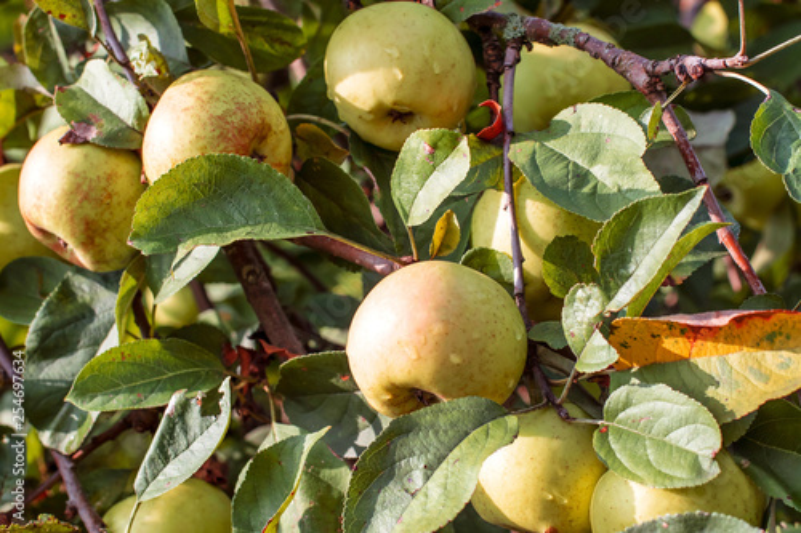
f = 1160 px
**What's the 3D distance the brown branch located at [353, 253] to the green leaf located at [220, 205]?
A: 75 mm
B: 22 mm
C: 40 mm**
A

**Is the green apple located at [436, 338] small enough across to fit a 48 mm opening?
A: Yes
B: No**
B

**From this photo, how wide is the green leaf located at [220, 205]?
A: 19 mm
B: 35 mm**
B

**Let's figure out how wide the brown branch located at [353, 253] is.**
7 mm.

